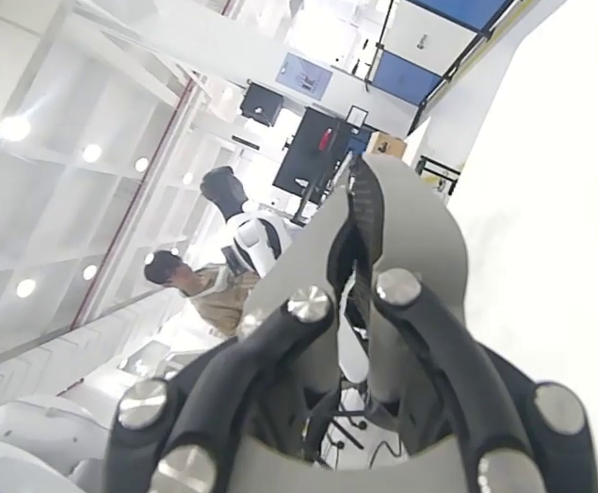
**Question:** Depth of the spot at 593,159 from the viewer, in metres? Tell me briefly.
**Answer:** Roughly 0.37 metres.

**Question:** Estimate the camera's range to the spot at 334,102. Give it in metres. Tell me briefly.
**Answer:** About 5.42 metres from the camera.

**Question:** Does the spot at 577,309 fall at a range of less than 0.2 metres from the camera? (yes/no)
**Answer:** No

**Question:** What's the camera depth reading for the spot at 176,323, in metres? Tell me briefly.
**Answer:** It's roughly 7.60 metres from the lens.

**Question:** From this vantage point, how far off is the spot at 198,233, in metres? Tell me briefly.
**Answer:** Close to 7.54 metres.

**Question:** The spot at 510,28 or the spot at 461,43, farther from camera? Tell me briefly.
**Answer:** The spot at 461,43 is more distant.

